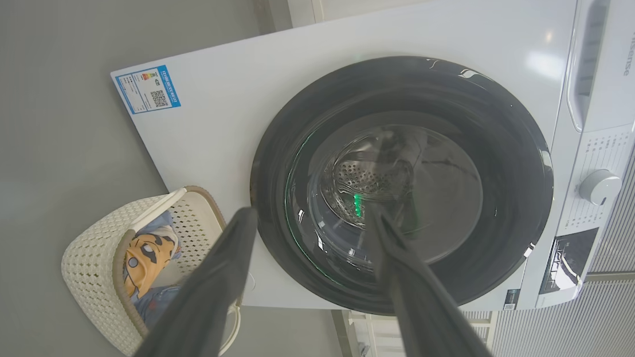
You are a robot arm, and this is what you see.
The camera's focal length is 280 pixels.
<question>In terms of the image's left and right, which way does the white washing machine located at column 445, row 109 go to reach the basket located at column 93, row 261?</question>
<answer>left</answer>
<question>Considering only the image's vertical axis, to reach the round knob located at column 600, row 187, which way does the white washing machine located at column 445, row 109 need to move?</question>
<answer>down</answer>
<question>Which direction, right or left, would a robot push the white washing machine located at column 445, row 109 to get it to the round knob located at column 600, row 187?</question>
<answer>right</answer>
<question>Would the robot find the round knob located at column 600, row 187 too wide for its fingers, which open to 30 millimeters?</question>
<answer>Yes.</answer>
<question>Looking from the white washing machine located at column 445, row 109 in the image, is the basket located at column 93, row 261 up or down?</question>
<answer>down</answer>
